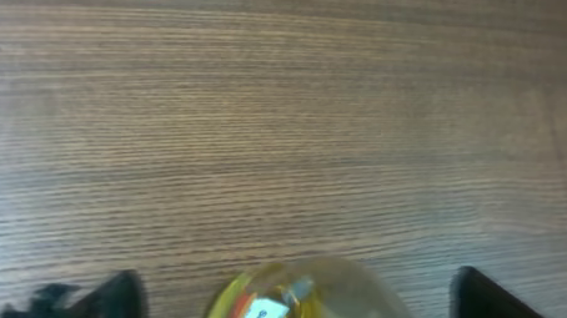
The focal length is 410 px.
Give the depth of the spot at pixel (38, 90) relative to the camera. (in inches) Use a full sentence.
The photo places the spot at pixel (38, 90) at a depth of 8.3 in.
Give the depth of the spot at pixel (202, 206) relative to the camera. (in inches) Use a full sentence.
The photo places the spot at pixel (202, 206) at a depth of 8.3 in.
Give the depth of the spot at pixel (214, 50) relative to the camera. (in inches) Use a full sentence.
The photo places the spot at pixel (214, 50) at a depth of 9.4 in.
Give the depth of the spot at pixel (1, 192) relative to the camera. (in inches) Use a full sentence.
The photo places the spot at pixel (1, 192) at a depth of 7.6 in.
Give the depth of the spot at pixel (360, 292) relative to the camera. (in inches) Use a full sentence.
The photo places the spot at pixel (360, 292) at a depth of 8.3 in.
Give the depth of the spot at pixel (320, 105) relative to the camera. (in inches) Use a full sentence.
The photo places the spot at pixel (320, 105) at a depth of 9.5 in.
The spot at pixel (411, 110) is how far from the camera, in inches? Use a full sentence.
Measured from the camera, the spot at pixel (411, 110) is 10.0 in away.
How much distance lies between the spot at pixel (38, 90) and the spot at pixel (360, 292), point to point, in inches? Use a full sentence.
distance from the spot at pixel (38, 90) to the spot at pixel (360, 292) is roughly 7.7 in
